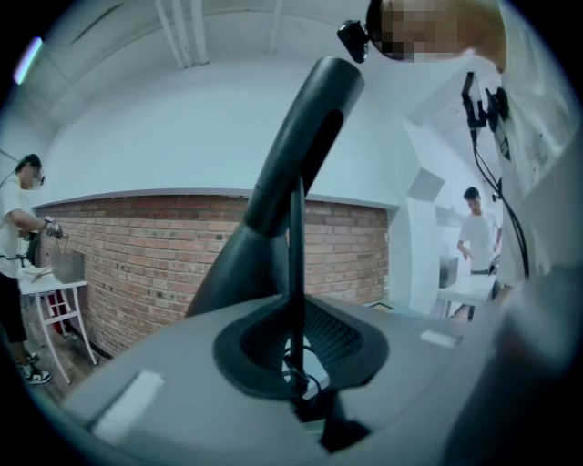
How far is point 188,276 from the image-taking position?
0.63 metres

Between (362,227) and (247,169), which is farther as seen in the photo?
(362,227)

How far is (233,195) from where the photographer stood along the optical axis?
725mm

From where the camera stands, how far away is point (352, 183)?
0.73 m

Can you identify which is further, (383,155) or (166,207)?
(383,155)

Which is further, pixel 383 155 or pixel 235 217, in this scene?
pixel 383 155

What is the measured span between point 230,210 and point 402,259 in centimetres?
113.5

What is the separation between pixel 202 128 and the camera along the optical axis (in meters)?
0.59

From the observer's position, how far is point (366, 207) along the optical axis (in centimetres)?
89.4

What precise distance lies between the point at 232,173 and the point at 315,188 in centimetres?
41.6

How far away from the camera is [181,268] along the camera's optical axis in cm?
62.7

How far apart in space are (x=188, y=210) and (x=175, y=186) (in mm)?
167

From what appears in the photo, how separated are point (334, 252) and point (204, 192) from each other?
806mm

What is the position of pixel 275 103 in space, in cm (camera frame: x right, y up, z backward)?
(-10.7, 82.3, -69.4)

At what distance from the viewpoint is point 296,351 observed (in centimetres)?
9.4

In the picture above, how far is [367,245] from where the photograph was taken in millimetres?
863

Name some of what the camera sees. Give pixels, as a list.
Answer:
- table lamp (296, 156)

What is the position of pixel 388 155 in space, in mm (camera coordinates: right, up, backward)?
(724, 569, -833)
